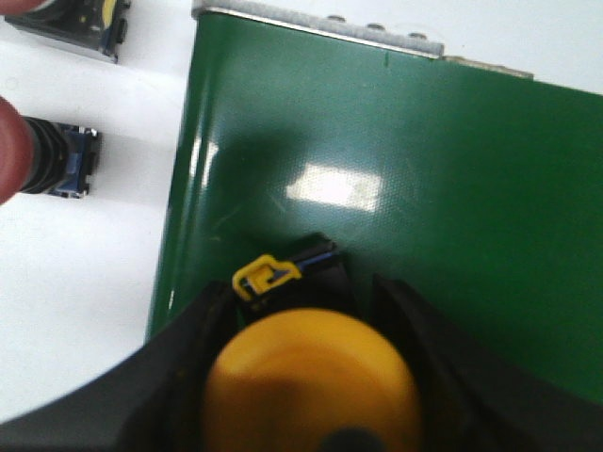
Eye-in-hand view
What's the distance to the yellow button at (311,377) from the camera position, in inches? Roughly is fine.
3 inches

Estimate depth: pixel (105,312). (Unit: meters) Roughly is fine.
0.22 meters

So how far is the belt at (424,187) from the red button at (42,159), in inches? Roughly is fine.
5 inches

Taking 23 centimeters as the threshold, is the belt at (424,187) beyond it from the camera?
No

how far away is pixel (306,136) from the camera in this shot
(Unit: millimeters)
150 millimeters

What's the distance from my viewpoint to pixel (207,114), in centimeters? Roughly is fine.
15 centimeters

